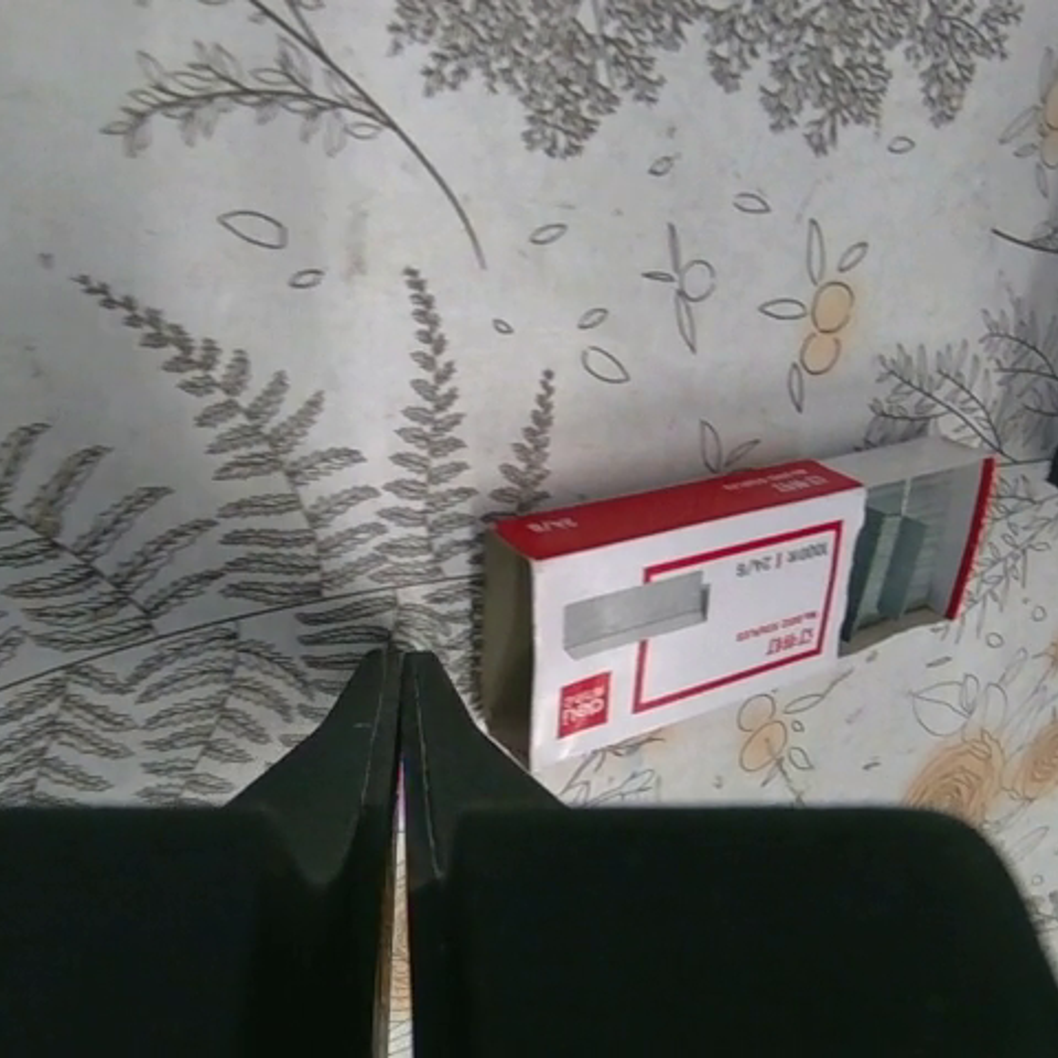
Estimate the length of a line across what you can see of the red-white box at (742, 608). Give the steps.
Real size: about 4.0 cm
Edge pixels: (716, 479), (759, 691)
Apparent size = sqrt((759 - 716)^2 + (691 - 479)^2) = 216 px
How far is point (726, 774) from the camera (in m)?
0.198
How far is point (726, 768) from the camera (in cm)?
19.8
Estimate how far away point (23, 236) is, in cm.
11.0
